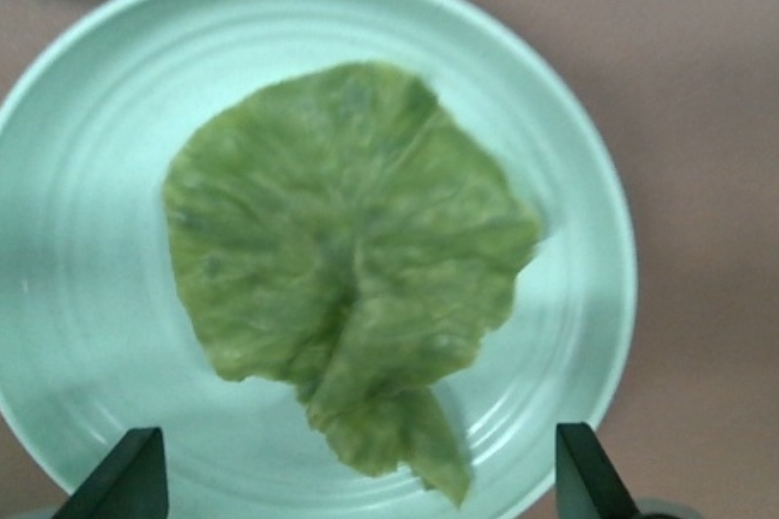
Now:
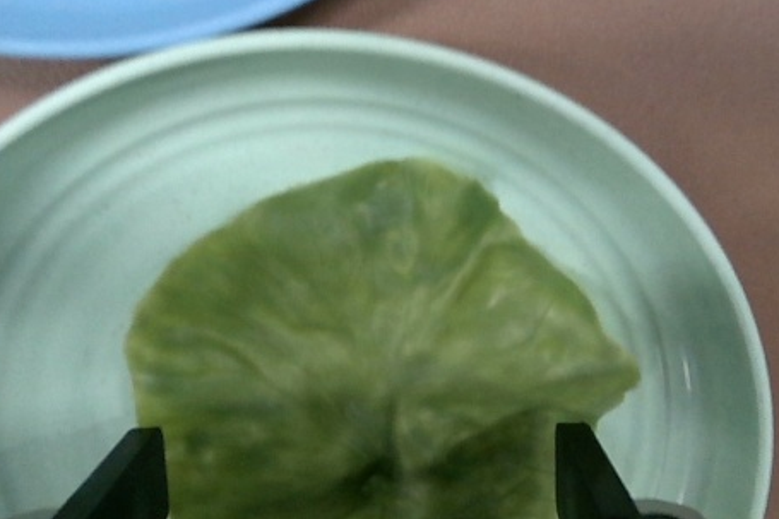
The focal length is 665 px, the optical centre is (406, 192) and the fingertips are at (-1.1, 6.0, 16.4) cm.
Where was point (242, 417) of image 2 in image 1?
[244, 249]
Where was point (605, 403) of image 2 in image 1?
[516, 252]
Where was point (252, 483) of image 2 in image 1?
[250, 296]
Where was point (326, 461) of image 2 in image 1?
[304, 282]
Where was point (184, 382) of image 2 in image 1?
[203, 221]
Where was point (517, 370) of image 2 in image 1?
[446, 218]
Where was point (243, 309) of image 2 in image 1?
[247, 171]
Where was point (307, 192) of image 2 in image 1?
[294, 83]
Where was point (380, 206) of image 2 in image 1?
[348, 95]
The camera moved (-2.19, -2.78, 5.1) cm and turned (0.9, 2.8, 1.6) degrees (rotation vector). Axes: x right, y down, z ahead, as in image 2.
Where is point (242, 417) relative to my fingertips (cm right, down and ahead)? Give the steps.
In image 1: (244, 249)
Lens distortion: small
Without the rotation = (244, 249) rotated by (-0.9, -2.8, -1.6) degrees = (211, 265)
Disparity in y = 265 − 417 = -152 px
Pixels from centre = 265 − 192 = 73 px
Depth = (focal length × move down − pixels from centre × move ahead) / disparity = (665 × (-2.78) − 73 × 5.1) / (-152) = (-1848.7 − 372.3) / (-152) = -2221 / (-152) = 14.6 cm
Right of the camera = (x − centre x) × depth / focal length = (242 − 406) × 14.6 / 665 = -3.6 cm
Down from the camera = (y − centre y) × depth / focal length = (417 − 192) × 14.6 / 665 = 4.9 cm
Offset = (right, down, depth) − fingertips = (-3.6, 4.9, 14.6) − (-1.1, 6.0, 16.4) = (-2.5, -1.1, -1.8) cm
Between the fingers? maybe
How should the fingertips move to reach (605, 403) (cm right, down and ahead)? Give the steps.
In image 1: (516, 252)
Lens distortion: small
Without the rotation = (516, 252) rotated by (-0.9, -2.8, -1.6) degrees = (485, 259)
Disparity in y = 259 − 403 = -144 px
Pixels from centre = 259 − 192 = 67 px
Depth = (focal length × move down − pixels from centre × move ahead) / disparity = (665 × (-2.78) − 67 × 5.1) / (-144) = (-1848.7 − 341.7) / (-144) = -2190.4 / (-144) = 15.2 cm
Right of the camera = (x − centre x) × depth / focal length = (605 − 406) × 15.2 / 665 = 4.5 cm
Down from the camera = (y − centre y) × depth / focal length = (403 − 192) × 15.2 / 665 = 4.8 cm
Offset = (right, down, depth) − fingertips = (4.5, 4.8, 15.2) − (-1.1, 6.0, 16.4) = (5.6, -1.2, -1.2) cm
Between the fingers? no
